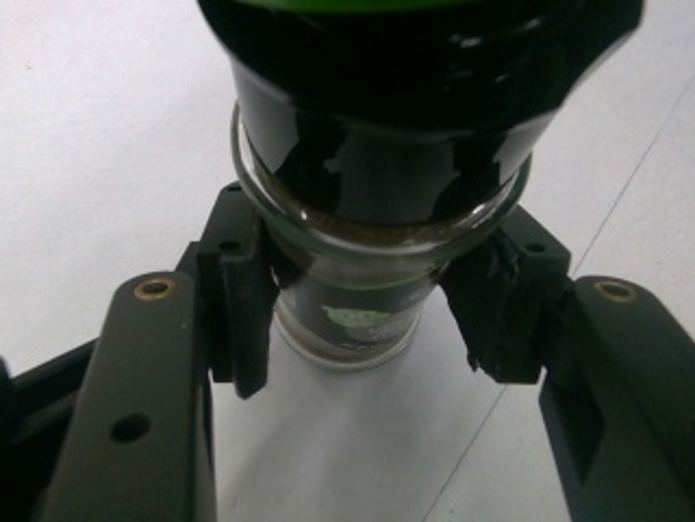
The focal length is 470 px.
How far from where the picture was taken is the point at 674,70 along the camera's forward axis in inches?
7.24

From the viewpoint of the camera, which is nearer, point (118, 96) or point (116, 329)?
point (116, 329)

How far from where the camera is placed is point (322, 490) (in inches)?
4.56

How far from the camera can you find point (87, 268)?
135 millimetres

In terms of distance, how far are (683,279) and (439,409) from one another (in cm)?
8.7

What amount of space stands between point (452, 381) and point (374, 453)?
29 millimetres

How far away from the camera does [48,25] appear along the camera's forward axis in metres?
0.171

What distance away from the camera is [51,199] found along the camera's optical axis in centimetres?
14.2

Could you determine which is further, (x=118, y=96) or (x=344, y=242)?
(x=118, y=96)

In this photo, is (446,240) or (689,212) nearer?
(446,240)

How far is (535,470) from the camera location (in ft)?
0.398

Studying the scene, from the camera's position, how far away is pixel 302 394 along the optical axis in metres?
0.125

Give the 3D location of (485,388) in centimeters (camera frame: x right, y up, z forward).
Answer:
(3.7, -3.4, 12.9)

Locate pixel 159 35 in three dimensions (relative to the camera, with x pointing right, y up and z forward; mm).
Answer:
(-71, 85, 173)

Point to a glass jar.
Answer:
(378, 218)

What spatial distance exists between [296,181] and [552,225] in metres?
0.123

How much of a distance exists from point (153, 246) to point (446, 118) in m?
0.123

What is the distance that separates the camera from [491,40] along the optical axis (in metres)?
0.032
